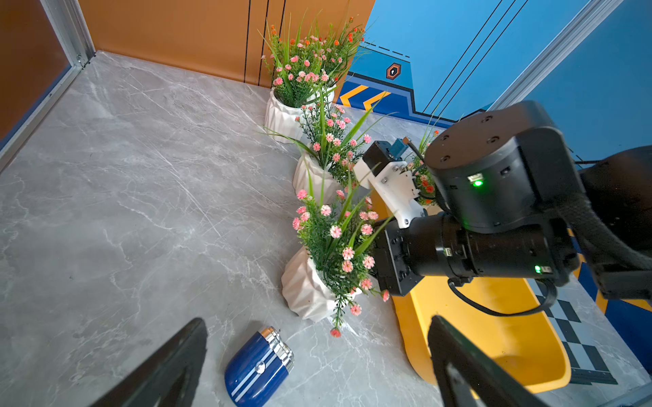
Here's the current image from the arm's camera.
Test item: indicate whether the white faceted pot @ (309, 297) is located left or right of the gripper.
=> Left
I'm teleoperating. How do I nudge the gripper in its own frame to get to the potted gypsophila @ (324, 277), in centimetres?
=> 0.6 centimetres to the right, then 10.0 centimetres down, then 12.9 centimetres forward
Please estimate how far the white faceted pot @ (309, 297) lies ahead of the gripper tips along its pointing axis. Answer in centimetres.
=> Approx. 13.2 centimetres
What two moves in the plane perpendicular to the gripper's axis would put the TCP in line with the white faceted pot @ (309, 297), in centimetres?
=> 1.2 centimetres to the left, then 13.4 centimetres down
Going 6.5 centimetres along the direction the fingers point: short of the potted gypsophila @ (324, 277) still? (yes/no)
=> Yes
